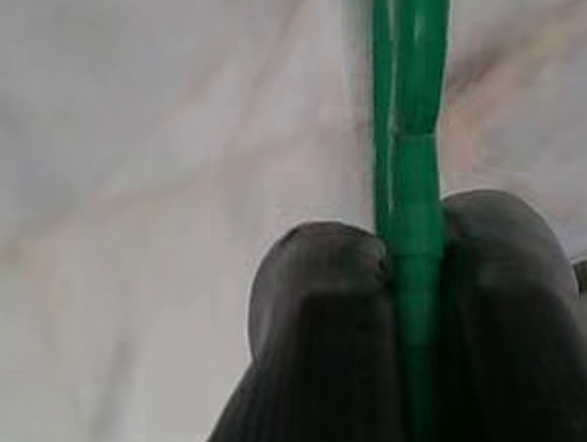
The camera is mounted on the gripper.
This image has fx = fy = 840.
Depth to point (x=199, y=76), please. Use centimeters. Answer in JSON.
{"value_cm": 66.4}
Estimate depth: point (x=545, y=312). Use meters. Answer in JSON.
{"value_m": 0.069}
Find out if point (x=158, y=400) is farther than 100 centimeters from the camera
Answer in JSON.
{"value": false}
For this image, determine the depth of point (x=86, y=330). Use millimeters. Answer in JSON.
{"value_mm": 689}
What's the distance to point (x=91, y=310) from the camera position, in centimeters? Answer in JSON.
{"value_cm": 68.8}
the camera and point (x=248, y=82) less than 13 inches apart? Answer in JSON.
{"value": false}
